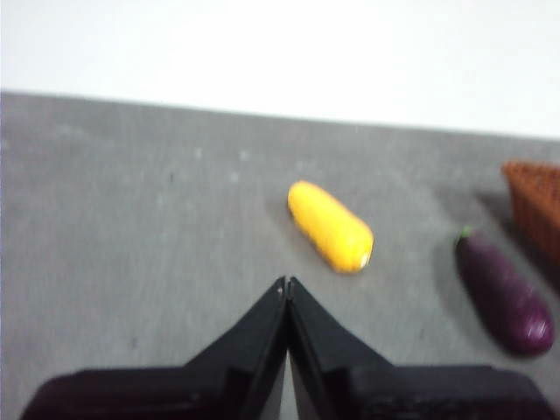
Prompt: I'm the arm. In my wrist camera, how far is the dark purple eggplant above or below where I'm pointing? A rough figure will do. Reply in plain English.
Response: The dark purple eggplant is 106 millimetres down.

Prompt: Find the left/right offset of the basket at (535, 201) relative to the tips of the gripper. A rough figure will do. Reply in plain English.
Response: Estimate: 274 millimetres to the right.

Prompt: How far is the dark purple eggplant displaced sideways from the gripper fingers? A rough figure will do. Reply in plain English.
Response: 179 millimetres to the right or so.

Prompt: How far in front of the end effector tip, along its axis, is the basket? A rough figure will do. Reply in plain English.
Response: The basket is 301 millimetres ahead.

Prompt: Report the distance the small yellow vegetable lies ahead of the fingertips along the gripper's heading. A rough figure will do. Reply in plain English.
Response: About 231 millimetres.

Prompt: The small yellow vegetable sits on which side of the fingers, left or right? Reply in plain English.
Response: Confirmed: right.

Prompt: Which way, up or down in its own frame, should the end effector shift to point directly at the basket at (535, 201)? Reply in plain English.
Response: The gripper should go down.

